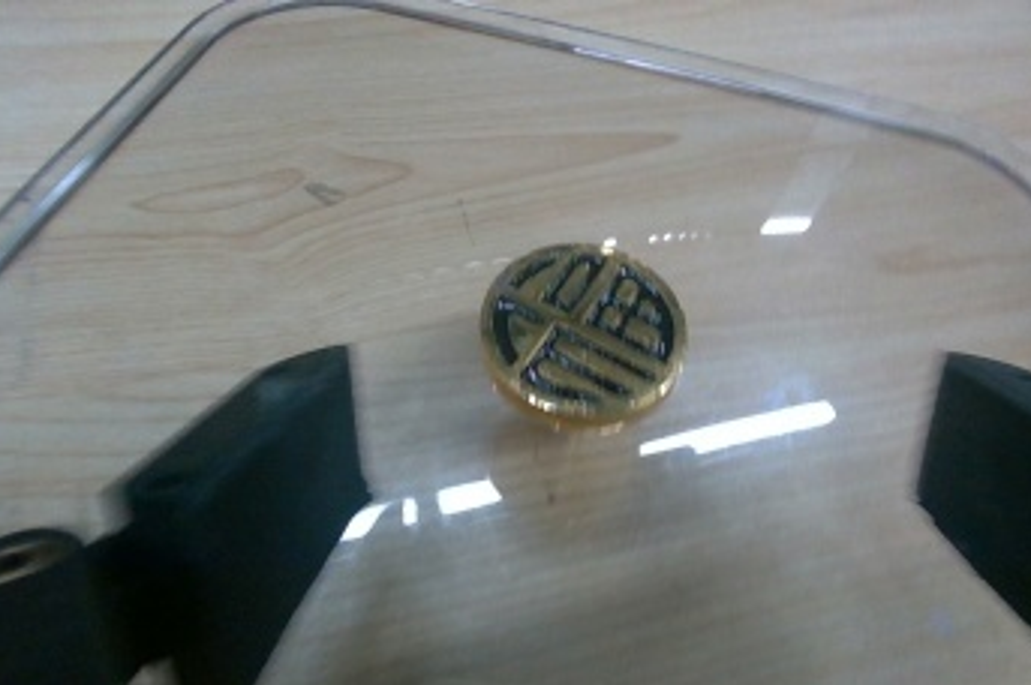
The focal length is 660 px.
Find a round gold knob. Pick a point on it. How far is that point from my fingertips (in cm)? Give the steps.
Where the fingertips would meet: pixel (635, 404), depth: about 11.4 cm
Round gold knob: pixel (584, 328), depth: about 10.3 cm
Forward = object depth - fingertip depth = 10.3 - 11.4 = -1.1 cm
Right of the fingertips: about -0.9 cm
Down from the fingertips: about -1.3 cm
Straight-line distance = sqrt(forward^2 + right^2 + down^2) = sqrt((-1.1)^2 + (-0.9)^2 + (-1.3)^2) = 1.9 cm
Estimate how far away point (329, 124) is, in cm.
16.8
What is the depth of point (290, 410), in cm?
7.6
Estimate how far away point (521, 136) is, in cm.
17.4
